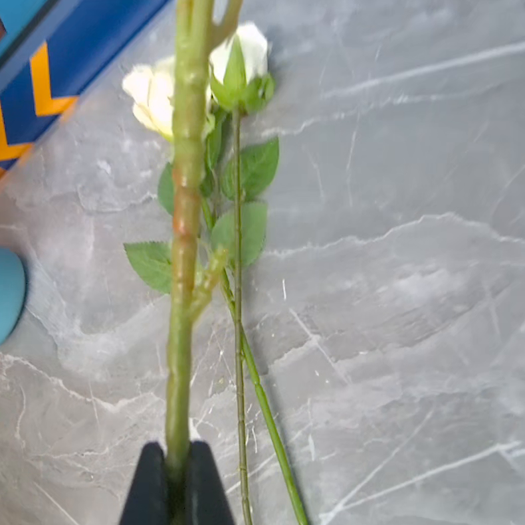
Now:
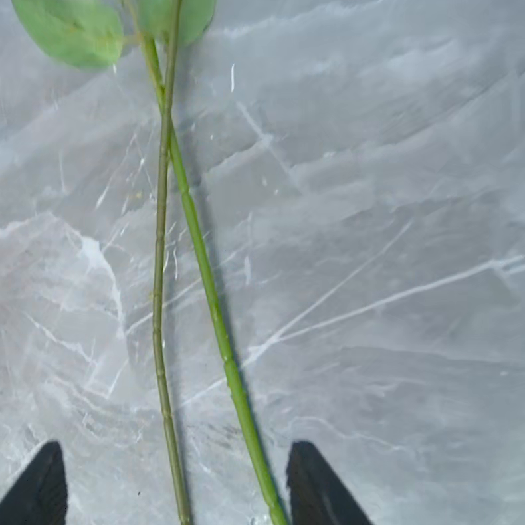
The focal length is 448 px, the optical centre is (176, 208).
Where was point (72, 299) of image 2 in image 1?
hidden
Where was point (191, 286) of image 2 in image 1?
[268, 459]
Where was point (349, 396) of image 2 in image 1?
out of view
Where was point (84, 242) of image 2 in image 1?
hidden
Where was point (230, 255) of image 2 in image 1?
[297, 434]
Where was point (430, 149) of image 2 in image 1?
[438, 351]
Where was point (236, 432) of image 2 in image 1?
out of view
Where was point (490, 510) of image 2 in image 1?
out of view
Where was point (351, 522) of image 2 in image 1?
on the gripper
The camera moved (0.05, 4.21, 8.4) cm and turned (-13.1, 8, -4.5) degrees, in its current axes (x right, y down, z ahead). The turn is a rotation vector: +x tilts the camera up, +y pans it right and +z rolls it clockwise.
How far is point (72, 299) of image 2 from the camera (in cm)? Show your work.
Same point in image 1: hidden, so can't triangulate
Estimated depth ≈ 22.9 cm
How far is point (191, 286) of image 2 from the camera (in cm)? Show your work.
Same point in image 1: (268, 459)
Lens distortion: small, but non-square pixels can throw off triangulation
Estimated depth ≈ 20.0 cm
